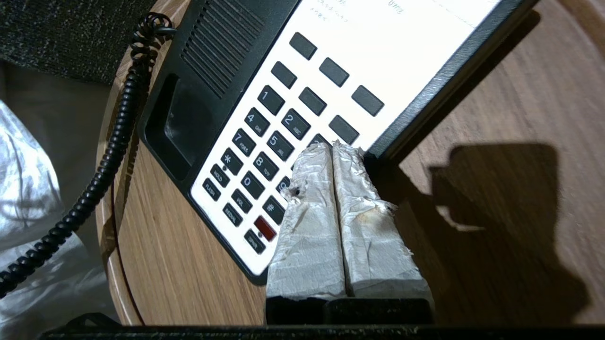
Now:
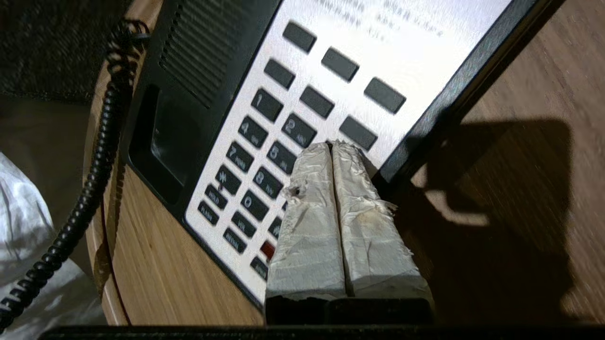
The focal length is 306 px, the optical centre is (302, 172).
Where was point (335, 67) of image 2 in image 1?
[330, 74]
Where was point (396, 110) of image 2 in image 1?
[375, 114]
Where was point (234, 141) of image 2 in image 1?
[240, 129]
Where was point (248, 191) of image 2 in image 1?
[248, 172]
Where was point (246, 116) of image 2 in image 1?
[253, 108]
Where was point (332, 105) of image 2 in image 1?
[325, 104]
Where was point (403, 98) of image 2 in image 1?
[382, 104]
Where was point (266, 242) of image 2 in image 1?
[260, 217]
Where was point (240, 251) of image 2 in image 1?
[236, 224]
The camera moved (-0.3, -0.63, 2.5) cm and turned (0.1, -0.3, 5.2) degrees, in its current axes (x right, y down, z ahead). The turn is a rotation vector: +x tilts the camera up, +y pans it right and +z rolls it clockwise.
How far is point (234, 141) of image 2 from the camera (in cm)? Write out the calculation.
Match in image 1: (240, 129)
Lens distortion: small
With the camera's turn undone = (240, 129) rotated by (-0.1, 0.3, -5.2) degrees = (238, 135)
Shift in y = 135 - 141 = -6 px, too small to triangulate
Estimated depth ~ 16.4 cm
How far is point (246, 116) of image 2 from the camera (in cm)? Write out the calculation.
Match in image 1: (253, 108)
Lens distortion: small
With the camera's turn undone = (253, 108) rotated by (-0.1, 0.3, -5.2) degrees = (249, 113)
Shift in x = 249 - 246 = 3 px, too small to triangulate
Estimated depth ~ 15.8 cm
